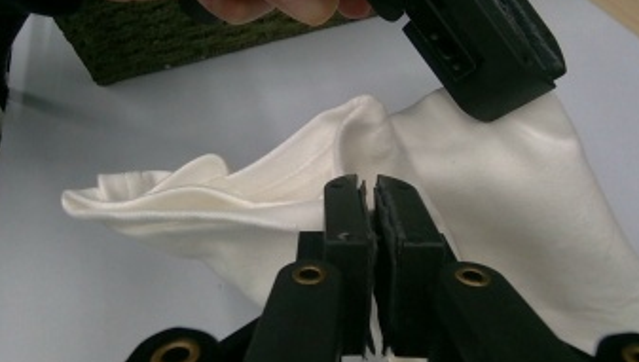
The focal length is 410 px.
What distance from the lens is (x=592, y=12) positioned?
0.359 meters

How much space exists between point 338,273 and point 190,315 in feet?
0.592

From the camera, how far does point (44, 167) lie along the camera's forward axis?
29.2 centimetres

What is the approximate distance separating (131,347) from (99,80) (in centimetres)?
21.9

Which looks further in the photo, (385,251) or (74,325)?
(74,325)

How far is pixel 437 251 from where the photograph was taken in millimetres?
74

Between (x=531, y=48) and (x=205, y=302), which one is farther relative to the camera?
(x=205, y=302)

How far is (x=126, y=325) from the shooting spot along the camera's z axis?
224 mm

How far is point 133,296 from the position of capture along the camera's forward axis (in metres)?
0.234

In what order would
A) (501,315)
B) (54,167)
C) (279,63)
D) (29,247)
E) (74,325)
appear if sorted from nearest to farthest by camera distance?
1. (501,315)
2. (74,325)
3. (29,247)
4. (54,167)
5. (279,63)

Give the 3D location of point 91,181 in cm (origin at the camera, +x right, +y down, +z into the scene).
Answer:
(-15.5, 0.0, 28.2)

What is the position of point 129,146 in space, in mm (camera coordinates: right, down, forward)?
(-136, -25, 298)

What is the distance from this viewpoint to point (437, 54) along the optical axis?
4.12 inches

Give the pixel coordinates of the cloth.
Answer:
[512,198]

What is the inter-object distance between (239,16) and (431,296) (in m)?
0.139

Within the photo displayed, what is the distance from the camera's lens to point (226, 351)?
2.38 inches

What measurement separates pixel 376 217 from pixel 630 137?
0.274 metres

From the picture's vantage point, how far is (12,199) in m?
0.277
